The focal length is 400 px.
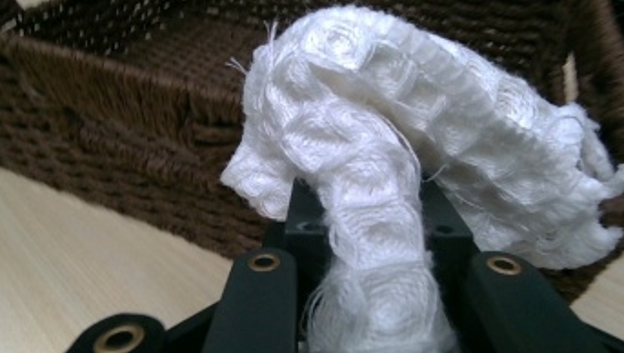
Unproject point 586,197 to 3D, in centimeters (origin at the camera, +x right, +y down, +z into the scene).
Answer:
(5.9, 0.5, 8.3)

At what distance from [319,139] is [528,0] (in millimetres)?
299

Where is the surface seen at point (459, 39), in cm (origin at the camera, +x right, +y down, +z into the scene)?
(12.9, -12.1, 34.1)

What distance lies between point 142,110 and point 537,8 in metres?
0.299

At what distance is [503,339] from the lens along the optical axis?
55mm

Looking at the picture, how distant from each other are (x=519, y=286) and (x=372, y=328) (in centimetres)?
2.5

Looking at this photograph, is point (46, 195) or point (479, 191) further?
point (46, 195)

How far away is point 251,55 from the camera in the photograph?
1.254ft

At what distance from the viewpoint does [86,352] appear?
55mm

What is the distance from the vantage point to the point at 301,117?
0.085 m

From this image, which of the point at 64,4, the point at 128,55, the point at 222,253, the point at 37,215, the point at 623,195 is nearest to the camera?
the point at 623,195

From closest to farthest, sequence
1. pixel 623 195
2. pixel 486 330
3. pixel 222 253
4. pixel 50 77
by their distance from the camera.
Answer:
pixel 486 330 < pixel 623 195 < pixel 50 77 < pixel 222 253

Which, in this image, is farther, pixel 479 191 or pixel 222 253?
pixel 222 253

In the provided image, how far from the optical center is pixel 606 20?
0.180 m

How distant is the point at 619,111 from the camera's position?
12.9cm

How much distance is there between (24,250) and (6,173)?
0.254 ft

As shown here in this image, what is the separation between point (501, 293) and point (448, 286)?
0.051ft

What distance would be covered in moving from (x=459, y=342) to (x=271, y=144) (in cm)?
5.7

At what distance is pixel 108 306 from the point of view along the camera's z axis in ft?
0.697

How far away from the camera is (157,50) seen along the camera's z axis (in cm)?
38.9

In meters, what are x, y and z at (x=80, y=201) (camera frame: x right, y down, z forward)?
(-0.153, 0.016, 0.264)

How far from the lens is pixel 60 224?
250 millimetres

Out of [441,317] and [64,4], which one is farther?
[64,4]
